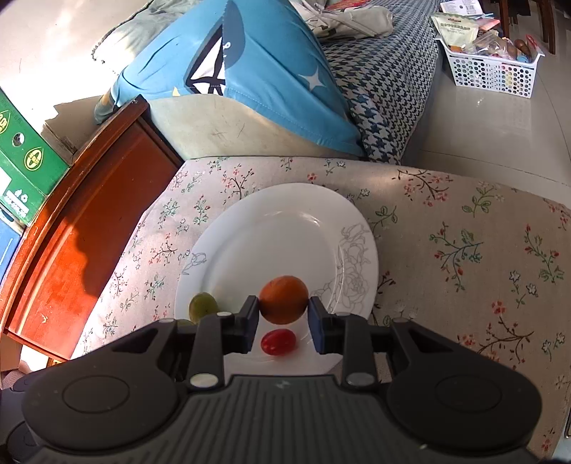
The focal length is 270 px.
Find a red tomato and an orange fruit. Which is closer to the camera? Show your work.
Red tomato: at (278, 342), depth ≈ 18.3 cm
Orange fruit: at (284, 299), depth ≈ 13.6 cm
Comparison: 13.6 < 18.3
Answer: orange fruit
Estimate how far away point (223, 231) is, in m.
0.288
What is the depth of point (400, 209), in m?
0.215
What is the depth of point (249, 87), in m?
0.241
